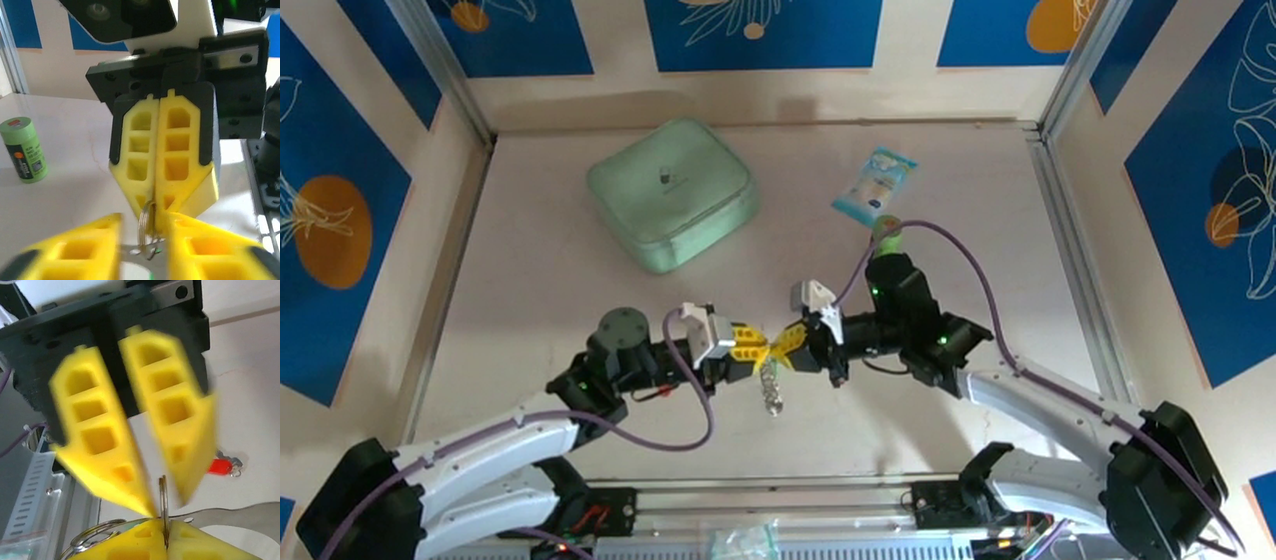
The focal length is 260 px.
**What's the distance from the claw tips to the red key near (x=221, y=467)? Roughly is fine.**
248 mm

